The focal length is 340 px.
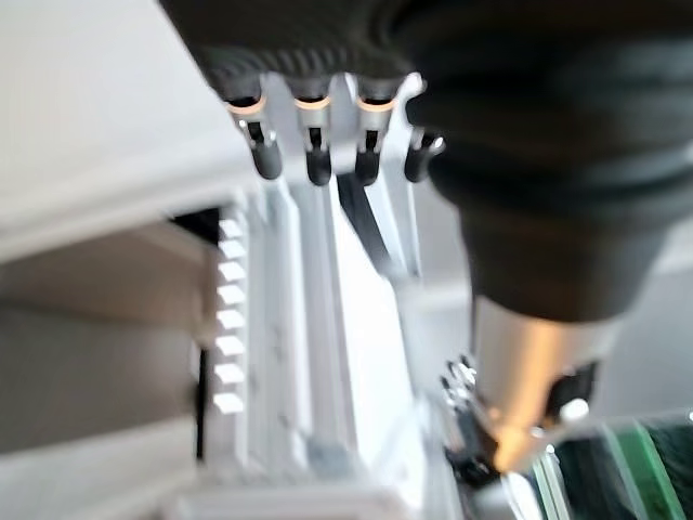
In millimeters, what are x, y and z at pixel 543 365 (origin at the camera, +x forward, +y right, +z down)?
(105, 58, 27)

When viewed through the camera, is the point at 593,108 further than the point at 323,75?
No

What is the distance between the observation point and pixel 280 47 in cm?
6.8

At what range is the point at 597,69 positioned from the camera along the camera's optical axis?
0.149ft

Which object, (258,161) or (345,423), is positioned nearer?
(258,161)

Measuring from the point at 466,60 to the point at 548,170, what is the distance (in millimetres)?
22

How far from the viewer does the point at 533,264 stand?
0.235 ft

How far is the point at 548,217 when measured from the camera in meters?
0.062

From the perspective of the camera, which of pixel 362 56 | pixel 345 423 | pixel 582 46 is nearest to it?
pixel 582 46

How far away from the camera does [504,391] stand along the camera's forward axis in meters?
0.139

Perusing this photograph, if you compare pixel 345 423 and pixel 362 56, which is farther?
pixel 345 423

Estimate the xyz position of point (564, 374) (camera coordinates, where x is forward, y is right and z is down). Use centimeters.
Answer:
(11.7, 7.2, 3.3)

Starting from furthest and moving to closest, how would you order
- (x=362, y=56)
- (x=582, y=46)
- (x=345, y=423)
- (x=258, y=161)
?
1. (x=345, y=423)
2. (x=258, y=161)
3. (x=362, y=56)
4. (x=582, y=46)

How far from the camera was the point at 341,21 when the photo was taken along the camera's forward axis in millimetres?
60

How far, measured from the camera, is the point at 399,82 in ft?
0.353

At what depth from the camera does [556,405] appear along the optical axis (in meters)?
0.135

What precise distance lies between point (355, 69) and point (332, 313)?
0.280m

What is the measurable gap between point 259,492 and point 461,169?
302mm

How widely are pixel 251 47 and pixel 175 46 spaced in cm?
17.8

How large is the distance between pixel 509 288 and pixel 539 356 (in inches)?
1.21

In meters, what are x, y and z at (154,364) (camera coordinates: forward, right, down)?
(0.934, -0.548, 0.234)

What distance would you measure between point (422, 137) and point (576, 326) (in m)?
0.098

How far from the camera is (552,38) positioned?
45 mm
